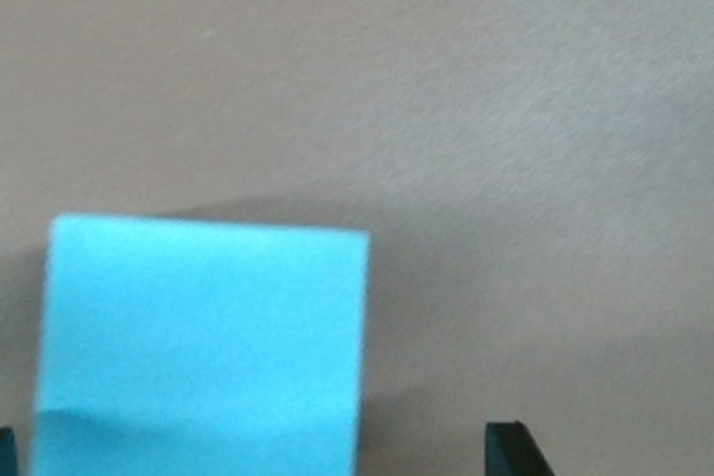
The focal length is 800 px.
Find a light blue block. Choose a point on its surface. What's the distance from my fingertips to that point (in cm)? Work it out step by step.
Where the fingertips would meet: pixel (254, 436), depth ≈ 16.4 cm
Light blue block: pixel (200, 380), depth ≈ 15.2 cm
Forward = object depth − fingertip depth = 15.2 − 16.4 = -1.2 cm
Right of the fingertips ≈ -1.0 cm
Down from the fingertips ≈ -1.5 cm
Total distance = √(forward² + right² + down²) = √((-1.2)² + (-1.0)² + (-1.5)²) = 2.2 cm
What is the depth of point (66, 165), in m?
0.217
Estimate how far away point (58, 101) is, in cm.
21.8
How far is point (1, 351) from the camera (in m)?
0.213
